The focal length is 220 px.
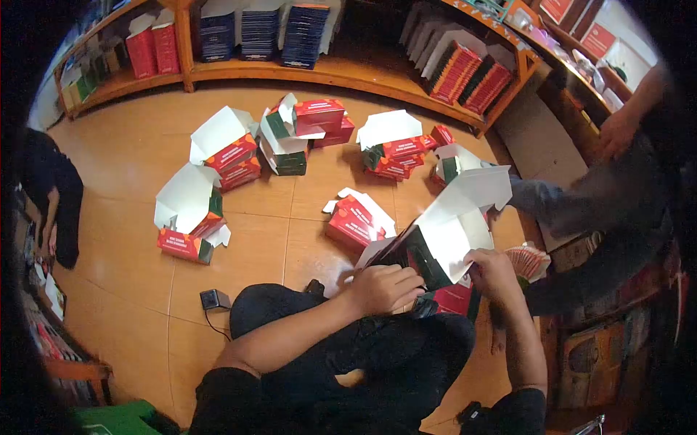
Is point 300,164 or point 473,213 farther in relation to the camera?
point 300,164

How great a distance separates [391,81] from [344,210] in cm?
89.9

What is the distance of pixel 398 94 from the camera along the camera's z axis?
1.118 metres

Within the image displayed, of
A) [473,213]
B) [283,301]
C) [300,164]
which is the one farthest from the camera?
[300,164]

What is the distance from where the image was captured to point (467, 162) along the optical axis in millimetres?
975

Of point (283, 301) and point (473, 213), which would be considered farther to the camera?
point (473, 213)

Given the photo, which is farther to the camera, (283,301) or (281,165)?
(281,165)

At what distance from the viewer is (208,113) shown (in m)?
1.073

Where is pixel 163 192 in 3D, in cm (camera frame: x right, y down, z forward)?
(-58.9, -8.4, 48.9)

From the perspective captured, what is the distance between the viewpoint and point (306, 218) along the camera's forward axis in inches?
30.70

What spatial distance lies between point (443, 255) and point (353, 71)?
112.0 cm

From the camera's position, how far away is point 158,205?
19.48 inches

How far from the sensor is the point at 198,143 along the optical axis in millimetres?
617

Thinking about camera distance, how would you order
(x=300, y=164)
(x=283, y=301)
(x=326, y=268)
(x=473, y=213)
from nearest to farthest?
1. (x=283, y=301)
2. (x=473, y=213)
3. (x=326, y=268)
4. (x=300, y=164)

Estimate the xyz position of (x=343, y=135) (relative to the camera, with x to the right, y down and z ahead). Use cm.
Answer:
(-5.5, -36.1, 90.7)

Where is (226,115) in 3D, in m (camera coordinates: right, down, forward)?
(-0.438, -0.354, 0.604)

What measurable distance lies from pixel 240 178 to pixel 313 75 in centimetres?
74.4

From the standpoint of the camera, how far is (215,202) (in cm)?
58.1

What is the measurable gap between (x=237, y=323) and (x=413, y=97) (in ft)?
4.374

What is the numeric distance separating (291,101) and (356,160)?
1.293 ft

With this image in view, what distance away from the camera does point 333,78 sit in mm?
1043

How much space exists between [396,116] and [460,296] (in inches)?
29.55

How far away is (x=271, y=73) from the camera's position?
0.982 meters
